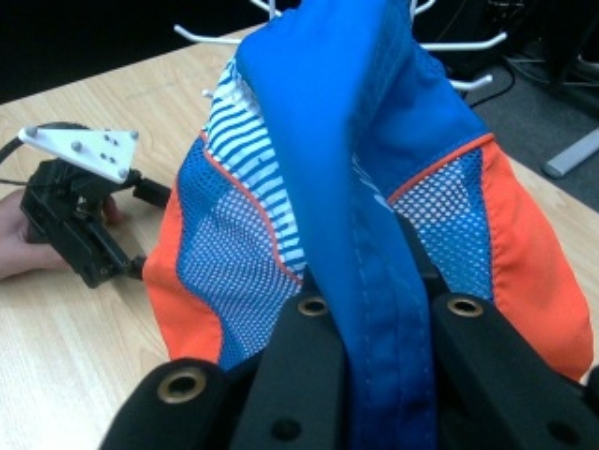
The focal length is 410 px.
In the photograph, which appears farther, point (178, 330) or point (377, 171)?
point (178, 330)

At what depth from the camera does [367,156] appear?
4.71 inches

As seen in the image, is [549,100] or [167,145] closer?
[167,145]

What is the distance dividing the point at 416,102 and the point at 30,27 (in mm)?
1576

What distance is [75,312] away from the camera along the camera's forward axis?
0.371 m

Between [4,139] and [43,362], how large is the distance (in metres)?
0.320

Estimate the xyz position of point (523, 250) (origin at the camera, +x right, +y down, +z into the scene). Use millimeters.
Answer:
(64, 7, 111)

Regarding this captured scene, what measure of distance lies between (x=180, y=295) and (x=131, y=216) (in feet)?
1.102

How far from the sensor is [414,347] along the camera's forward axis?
70 millimetres

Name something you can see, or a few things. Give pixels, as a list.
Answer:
- blue cap [350, 188]

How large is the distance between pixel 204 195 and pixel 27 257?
0.995ft

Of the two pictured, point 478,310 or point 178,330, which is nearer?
point 478,310

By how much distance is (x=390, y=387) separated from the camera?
68mm

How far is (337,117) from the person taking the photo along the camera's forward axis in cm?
8.5

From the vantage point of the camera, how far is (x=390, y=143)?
120 millimetres

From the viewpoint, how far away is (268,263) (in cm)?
11.2

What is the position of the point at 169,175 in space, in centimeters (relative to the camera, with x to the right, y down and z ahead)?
(-15.0, -5.8, 48.2)

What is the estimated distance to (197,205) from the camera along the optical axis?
13.1cm
